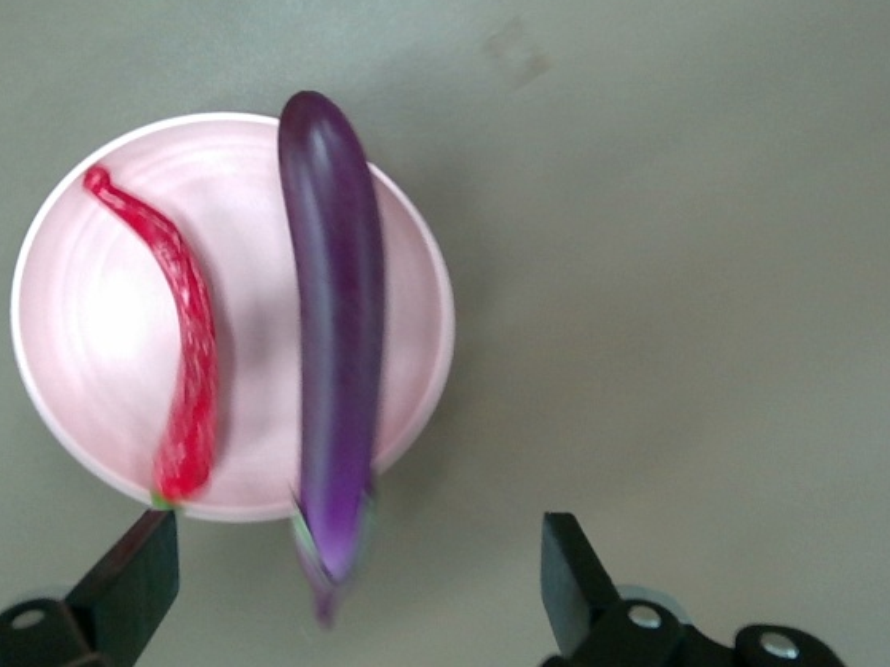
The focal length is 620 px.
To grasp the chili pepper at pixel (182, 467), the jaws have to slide left.
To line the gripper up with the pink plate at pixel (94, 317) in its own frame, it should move 13.6 cm to the left and 3.9 cm up.
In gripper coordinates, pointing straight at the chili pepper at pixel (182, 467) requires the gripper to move down.
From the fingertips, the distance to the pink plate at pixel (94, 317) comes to 19.4 cm.
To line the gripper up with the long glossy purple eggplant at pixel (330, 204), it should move 1.6 cm to the left and 8.9 cm up.
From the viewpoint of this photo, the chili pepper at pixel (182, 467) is 29.0 cm away.
